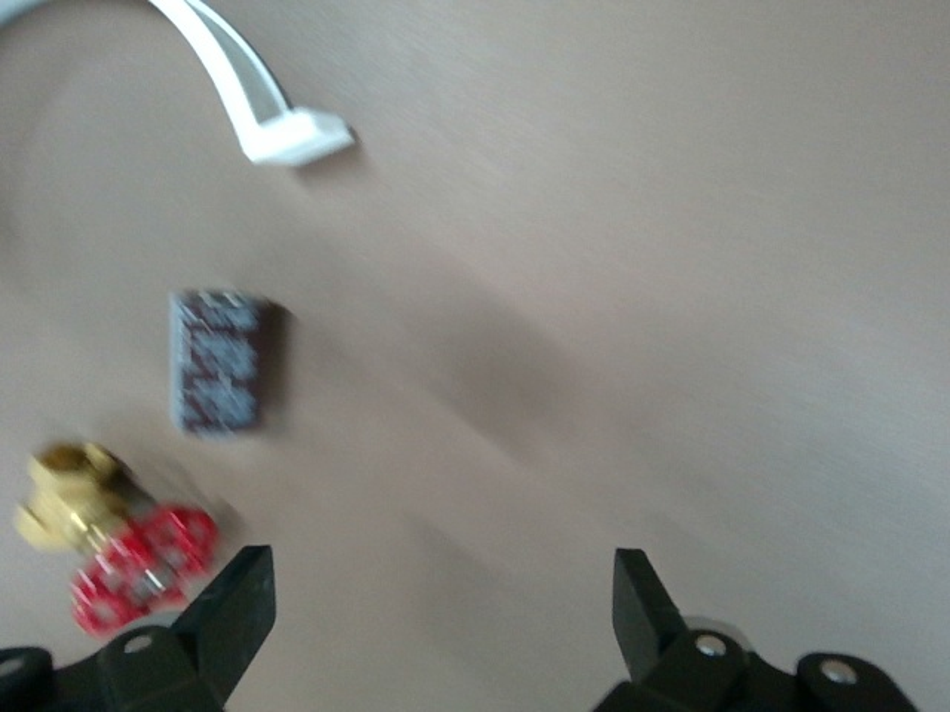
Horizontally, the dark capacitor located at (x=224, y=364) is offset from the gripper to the left.
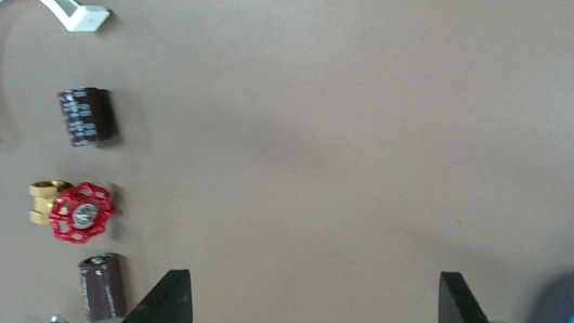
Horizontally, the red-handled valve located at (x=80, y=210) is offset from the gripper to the left.
